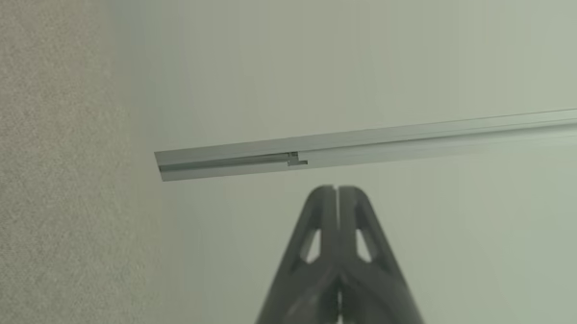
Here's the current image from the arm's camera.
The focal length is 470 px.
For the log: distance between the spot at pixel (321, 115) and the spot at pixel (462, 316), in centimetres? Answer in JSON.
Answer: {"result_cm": 63.0}
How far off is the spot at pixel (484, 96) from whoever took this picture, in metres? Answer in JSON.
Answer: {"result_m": 0.794}
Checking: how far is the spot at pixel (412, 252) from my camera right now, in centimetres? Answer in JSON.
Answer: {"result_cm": 96.4}
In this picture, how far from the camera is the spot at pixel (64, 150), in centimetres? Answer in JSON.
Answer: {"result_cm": 30.3}
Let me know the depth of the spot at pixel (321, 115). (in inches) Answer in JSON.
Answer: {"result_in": 31.9}
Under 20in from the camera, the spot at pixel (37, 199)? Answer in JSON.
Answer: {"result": true}
